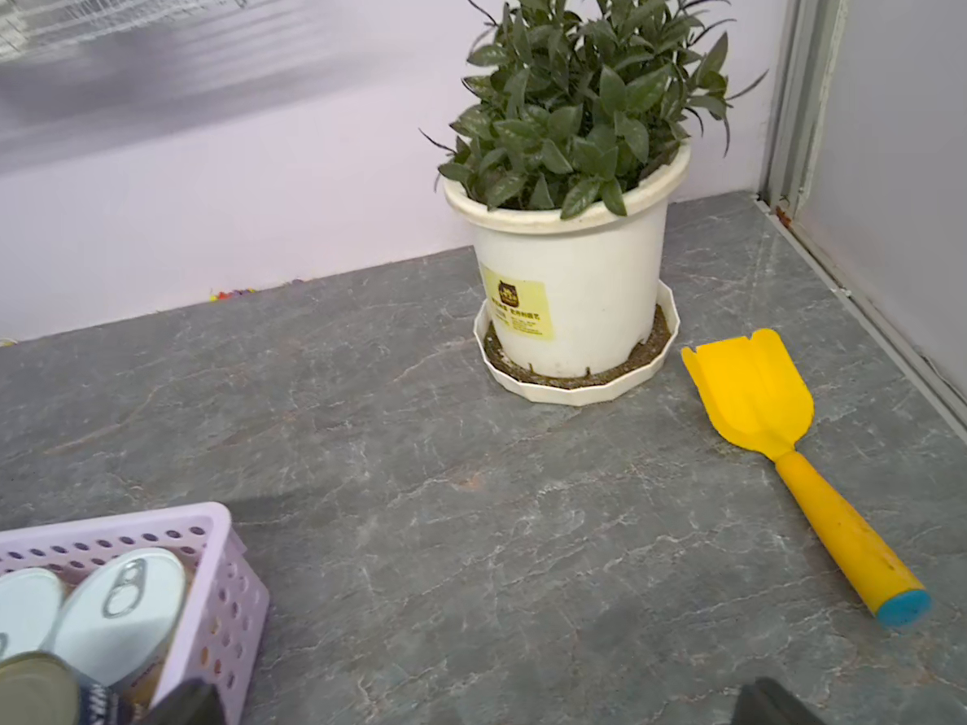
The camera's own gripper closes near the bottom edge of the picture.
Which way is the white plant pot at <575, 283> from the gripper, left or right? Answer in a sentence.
The side of the gripper that the white plant pot at <575, 283> is on is the right.
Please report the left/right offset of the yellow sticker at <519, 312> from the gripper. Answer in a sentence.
To line the gripper up with the yellow sticker at <519, 312>, it needs to move 0.033 metres right.
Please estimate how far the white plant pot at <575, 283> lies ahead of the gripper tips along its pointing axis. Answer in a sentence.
The forward offset of the white plant pot at <575, 283> from the gripper's fingertips along the gripper's axis is 0.297 metres.
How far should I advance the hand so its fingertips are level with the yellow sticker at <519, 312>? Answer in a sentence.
Depth-wise, along the approach, the yellow sticker at <519, 312> lies in front of the fingers by 0.317 metres.
